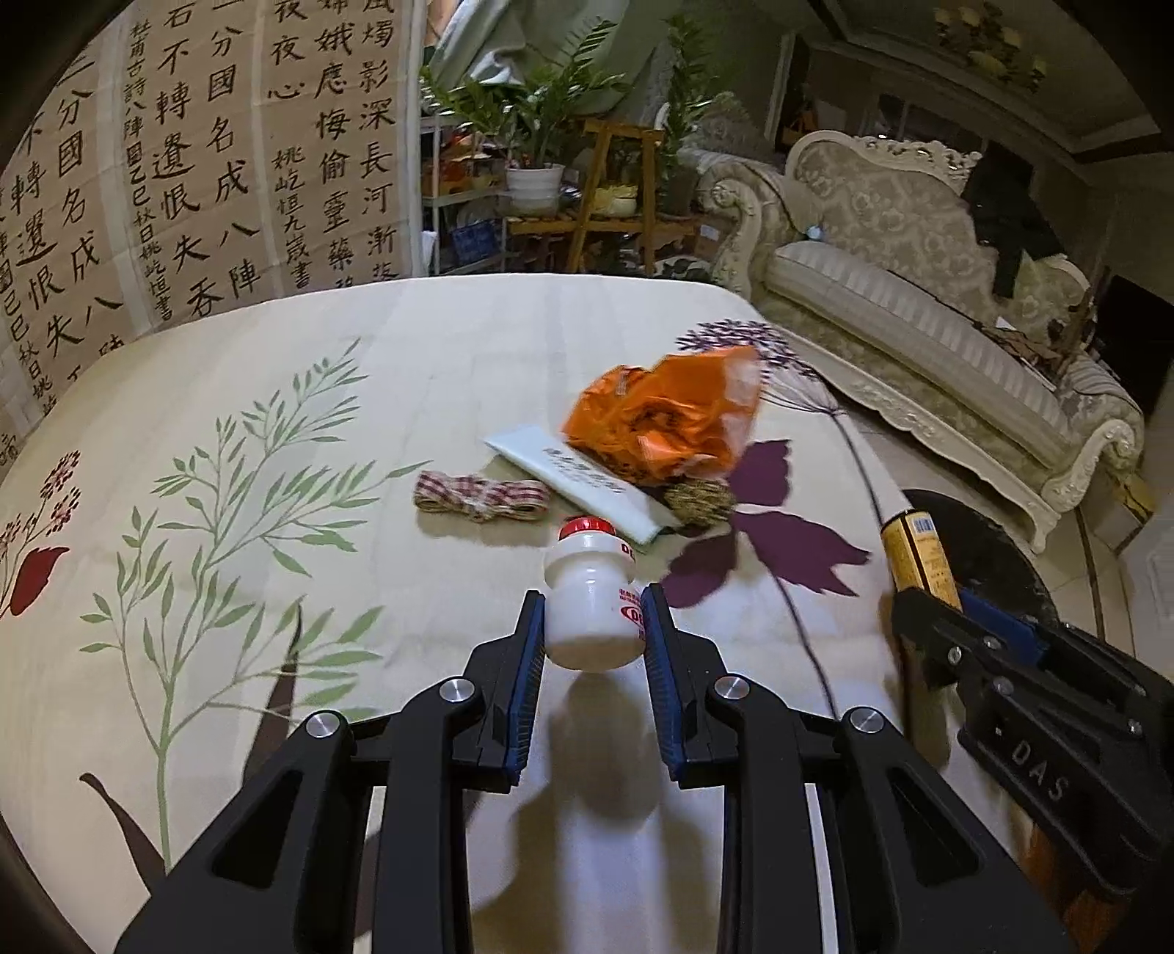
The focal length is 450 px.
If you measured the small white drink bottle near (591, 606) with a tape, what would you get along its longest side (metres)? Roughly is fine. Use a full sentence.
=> Taking its longest dimension, the small white drink bottle near (591, 606) measures about 0.04 metres.
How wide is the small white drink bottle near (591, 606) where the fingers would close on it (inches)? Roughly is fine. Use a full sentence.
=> A grasp on the small white drink bottle near (591, 606) requires a jaw opening of about 1 inch.
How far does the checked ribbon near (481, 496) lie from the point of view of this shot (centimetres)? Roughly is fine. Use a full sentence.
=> The distance between the lens and the checked ribbon near (481, 496) is 17 centimetres.
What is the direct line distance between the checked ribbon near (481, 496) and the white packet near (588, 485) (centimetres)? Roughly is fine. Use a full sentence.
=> The vector from the checked ribbon near (481, 496) to the white packet near (588, 485) has a length of 4 centimetres.
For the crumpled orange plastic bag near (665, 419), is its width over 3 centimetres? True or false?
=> true
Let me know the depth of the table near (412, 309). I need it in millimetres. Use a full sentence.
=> From the viewpoint of this photo, the table near (412, 309) is 307 millimetres away.
